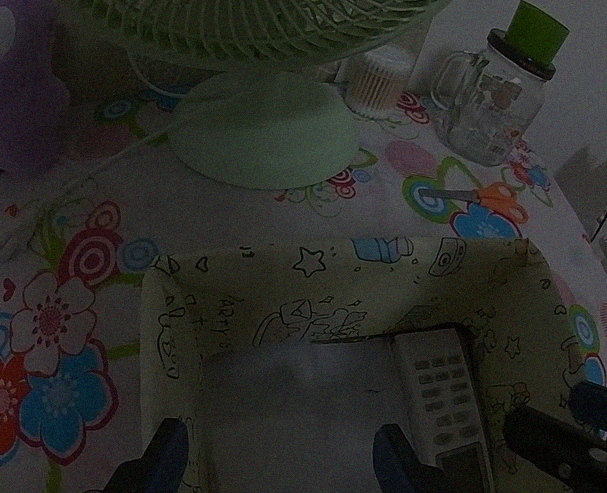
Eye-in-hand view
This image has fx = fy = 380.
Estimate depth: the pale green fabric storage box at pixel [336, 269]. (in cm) around 15.6 centimeters
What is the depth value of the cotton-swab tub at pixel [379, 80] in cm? around 34.8 centimeters
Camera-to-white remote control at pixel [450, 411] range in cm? around 18.9 centimeters
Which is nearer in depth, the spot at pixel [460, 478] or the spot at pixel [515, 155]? the spot at pixel [460, 478]
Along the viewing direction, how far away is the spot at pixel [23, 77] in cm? around 22.3 centimeters
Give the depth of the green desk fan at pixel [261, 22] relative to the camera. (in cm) around 15.5 centimeters
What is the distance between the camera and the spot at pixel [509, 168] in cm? around 39.3 centimeters
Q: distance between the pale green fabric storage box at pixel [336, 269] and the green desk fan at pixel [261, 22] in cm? around 12.0 centimeters
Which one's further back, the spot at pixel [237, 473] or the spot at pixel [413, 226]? the spot at pixel [413, 226]
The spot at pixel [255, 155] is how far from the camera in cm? around 29.8 centimeters
